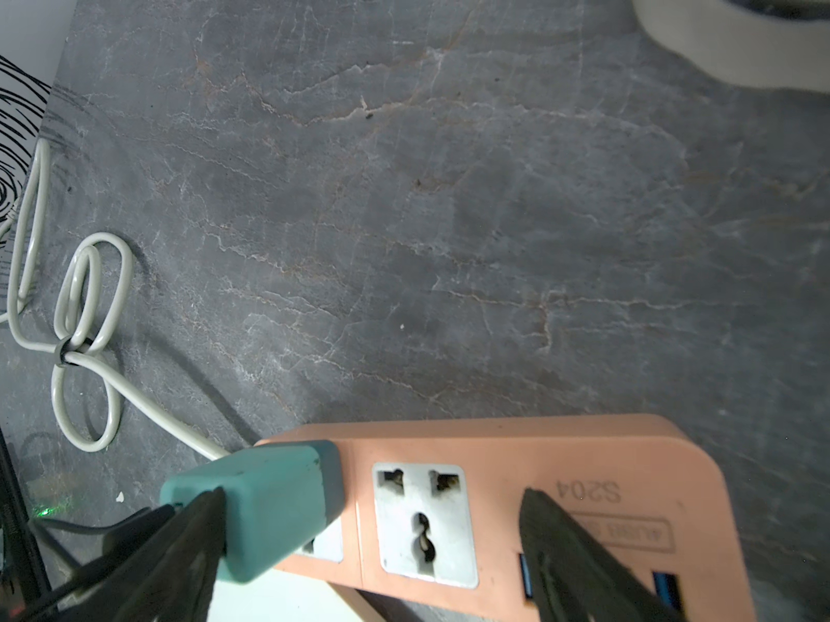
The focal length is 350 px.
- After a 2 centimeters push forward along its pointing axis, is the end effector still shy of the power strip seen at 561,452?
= No
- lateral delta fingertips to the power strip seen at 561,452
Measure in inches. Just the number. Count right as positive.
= 2.0
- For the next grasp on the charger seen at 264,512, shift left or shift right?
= left
